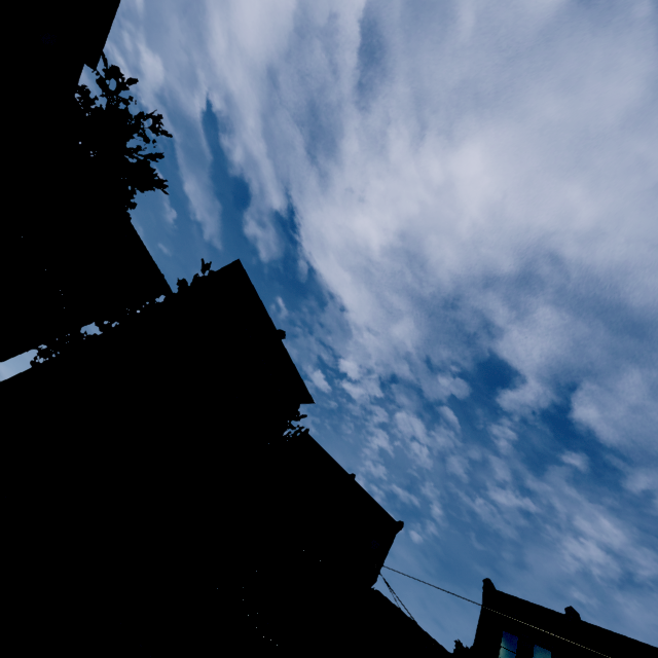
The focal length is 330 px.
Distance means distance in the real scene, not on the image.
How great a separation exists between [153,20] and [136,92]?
16.3m

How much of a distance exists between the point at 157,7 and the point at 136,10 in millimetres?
4892

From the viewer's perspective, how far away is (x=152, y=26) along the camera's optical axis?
76312 millimetres

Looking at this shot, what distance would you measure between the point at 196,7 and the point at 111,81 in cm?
2762

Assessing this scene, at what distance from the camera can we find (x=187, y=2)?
255ft

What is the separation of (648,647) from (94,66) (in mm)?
47191

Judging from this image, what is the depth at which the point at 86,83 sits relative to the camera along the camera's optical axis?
72688 mm

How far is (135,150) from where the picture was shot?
12.7 meters

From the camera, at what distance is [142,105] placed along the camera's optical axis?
78938 mm

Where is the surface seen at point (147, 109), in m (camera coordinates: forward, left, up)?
(79.69, 43.95, 53.17)

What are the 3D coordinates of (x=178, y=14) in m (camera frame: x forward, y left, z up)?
(77.81, 35.62, 74.29)

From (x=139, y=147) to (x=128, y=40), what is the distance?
93.2m

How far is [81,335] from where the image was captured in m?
11.7

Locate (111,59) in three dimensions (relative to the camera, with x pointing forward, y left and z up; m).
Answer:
(74.12, 48.99, 60.81)

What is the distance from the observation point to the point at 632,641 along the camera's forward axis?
1861cm

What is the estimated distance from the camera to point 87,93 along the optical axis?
1184 centimetres

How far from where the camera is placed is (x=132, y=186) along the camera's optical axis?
13289 mm
